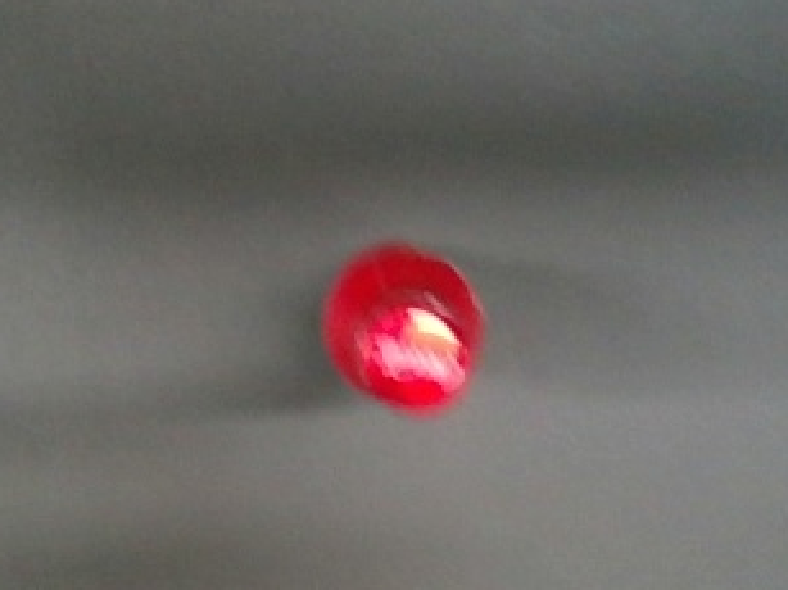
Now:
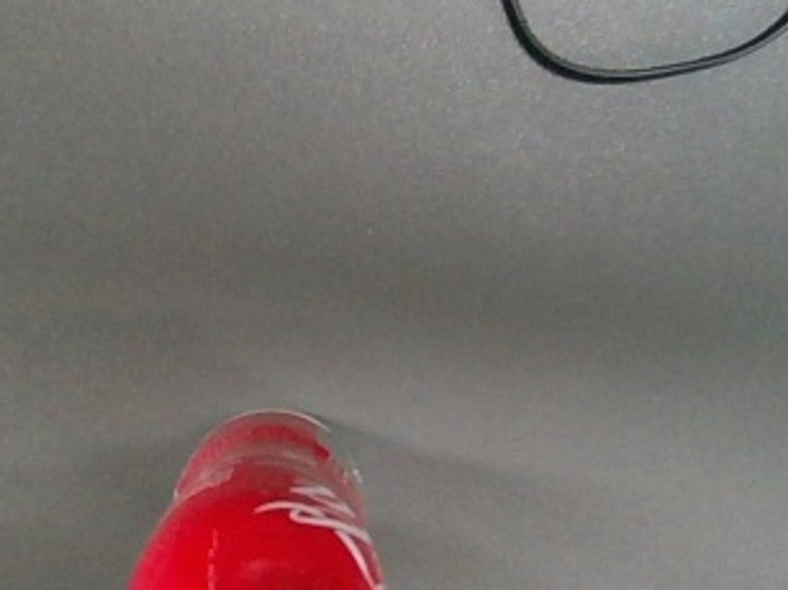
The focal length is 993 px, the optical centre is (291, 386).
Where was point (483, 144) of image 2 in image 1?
[514, 39]
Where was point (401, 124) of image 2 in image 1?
[455, 32]
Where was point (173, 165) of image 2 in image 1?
[303, 82]
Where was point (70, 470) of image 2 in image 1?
[256, 301]
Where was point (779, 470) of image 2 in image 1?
[753, 241]
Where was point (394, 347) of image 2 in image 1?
[468, 187]
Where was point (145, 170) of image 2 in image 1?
[285, 88]
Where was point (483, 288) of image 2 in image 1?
[526, 138]
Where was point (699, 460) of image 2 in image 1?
[694, 241]
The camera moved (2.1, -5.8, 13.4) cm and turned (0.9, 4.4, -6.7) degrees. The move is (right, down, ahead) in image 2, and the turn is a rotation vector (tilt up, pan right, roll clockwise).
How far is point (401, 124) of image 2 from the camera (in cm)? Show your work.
Match in image 1: (455, 32)
Lens distortion: small
With the camera's turn undone = (455, 32) rotated by (-0.9, -4.4, 6.7) degrees = (415, 70)
Shift in y = 70 − 124 = -54 px
Pixels from centre = 70 − 386 = -316 px
Depth = (focal length × move down − pixels from centre × move ahead) ÷ shift = (993 × (-5.8) − (-316) × 13.4) ÷ (-54) = (-5759.4 − (-4234.4)) ÷ (-54) = -1525 ÷ (-54) = 28.2 cm
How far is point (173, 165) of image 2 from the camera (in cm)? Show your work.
Match in image 1: (303, 82)
Lens distortion: small
With the camera's turn undone = (303, 82) rotated by (-0.9, -4.4, 6.7) degrees = (261, 98)
Shift in x = 261 − 173 = 88 px
Pixels from centre = 261 − 291 = -30 px
Depth = (focal length × move right − pixels from centre × move ahead) ÷ shift = (993 × 2.1 − (-30) × 13.4) ÷ 88 = (2085.3 − (-402)) ÷ 88 = 2487.3 ÷ 88 = 28.3 cm
